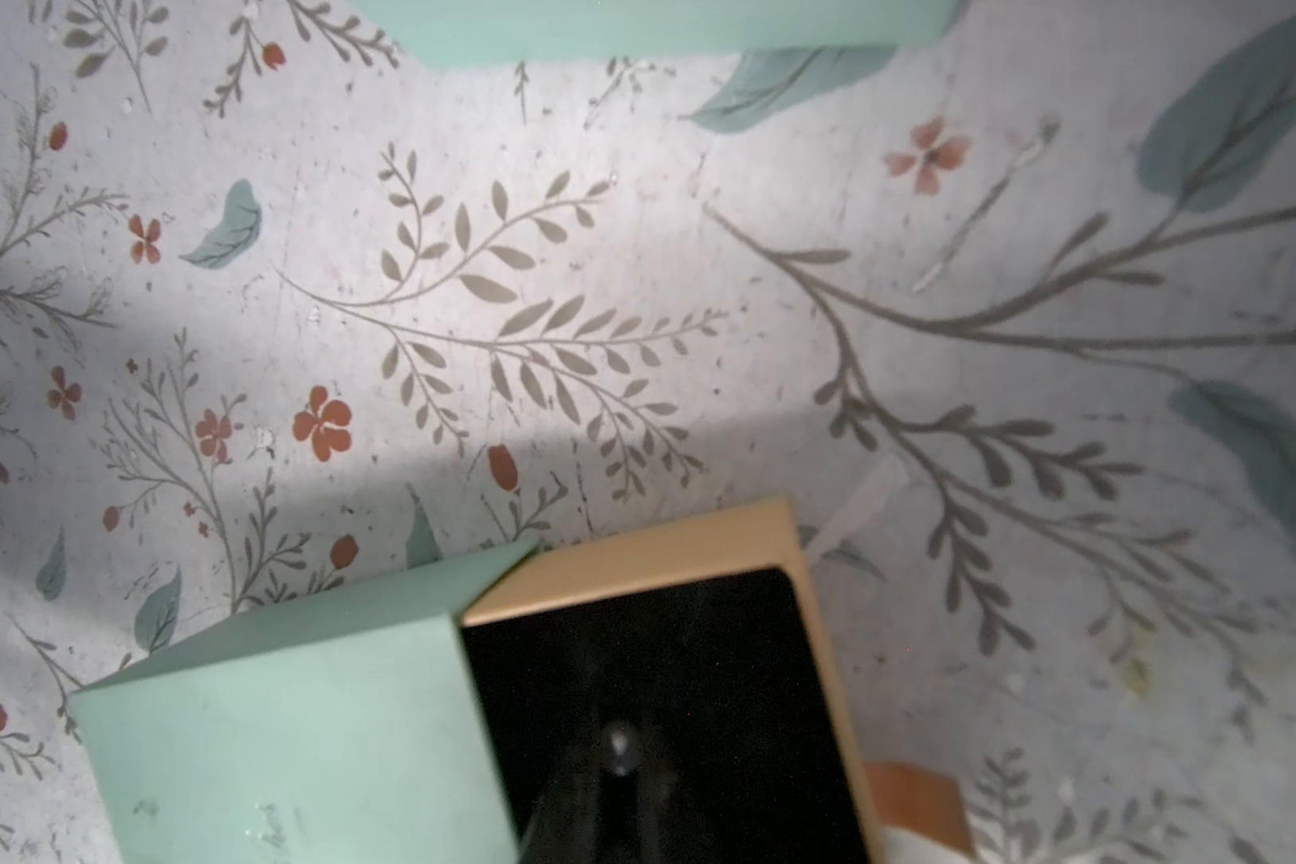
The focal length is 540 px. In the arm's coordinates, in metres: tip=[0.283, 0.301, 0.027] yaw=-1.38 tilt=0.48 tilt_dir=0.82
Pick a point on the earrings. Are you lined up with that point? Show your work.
Earrings: at (619, 748)
Where the gripper would land: (653, 694)
Gap right in the image ~ 0.001 m
Gap up in the image ~ 0.007 m, after correcting for the viewing angle (in raw pixels, the point is below the landing spot)
Image right, in the arm's axes = (cos(yaw), sin(yaw)) = (cos(-1.38), sin(-1.38)) = (0.190, -0.982)
Image up, in the arm's axes = (-sin(yaw), cos(yaw)) = (0.982, 0.190)
Move = gap right * image right + gap up * image up = 0.001 * (0.190, -0.982) + 0.007 * (0.982, 0.190) = (0.007, 0.000) m
New position = tip + move = (0.283, 0.301) + (0.007, 0.000) = (0.290, 0.301) m
Distance to move = sqrt(0.007**2 + 0.000**2) = 0.007 m
Lined up (within 0.02 m)? 0.007 < 0.02, so yes
